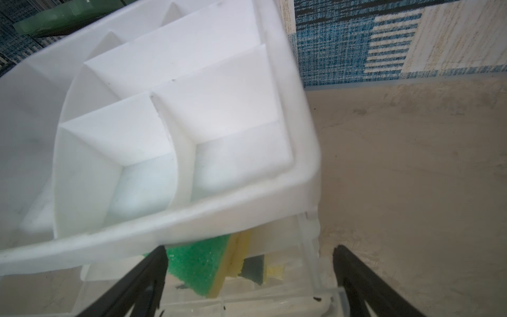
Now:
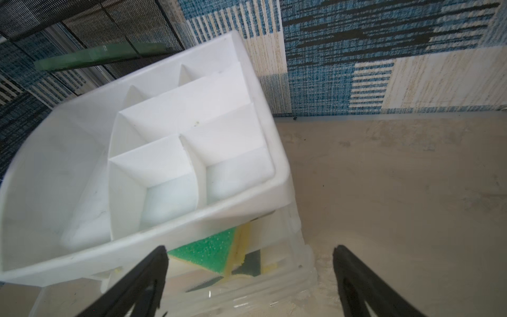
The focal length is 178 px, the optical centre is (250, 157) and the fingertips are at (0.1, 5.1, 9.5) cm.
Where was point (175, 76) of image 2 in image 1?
[161, 14]
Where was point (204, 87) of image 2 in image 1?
[196, 24]
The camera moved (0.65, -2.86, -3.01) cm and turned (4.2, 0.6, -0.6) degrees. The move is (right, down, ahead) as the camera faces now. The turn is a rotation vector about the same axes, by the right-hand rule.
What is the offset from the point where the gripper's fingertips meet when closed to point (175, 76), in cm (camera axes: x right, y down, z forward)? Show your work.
Same point in image 1: (161, 14)
Lens distortion: small
Without the rotation = (161, 14) rotated by (-4.2, -0.6, 0.6) degrees = (165, 33)
Parallax in y = 33 - 76 = -43 px
Pixels from centre = 33 - 157 = -124 px
Depth = (focal length × move down - pixels from centre × move ahead) / parallax = (178 × (-2.86) - (-124) × (-3.01)) / (-43) = (-509.08 - 373.24) / (-43) = -882.32 / (-43) = 20.5 cm
Right of the camera ≈ -8.7 cm
Down from the camera ≈ -8.6 cm
From the fingertips = (right, down, depth) - fingertips = (-8.7, -8.6, 20.5) - (0.1, 5.1, 9.5) = (-8.8, -13.7, 11.0) cm
If I closed now, would that point be between the fingertips? no
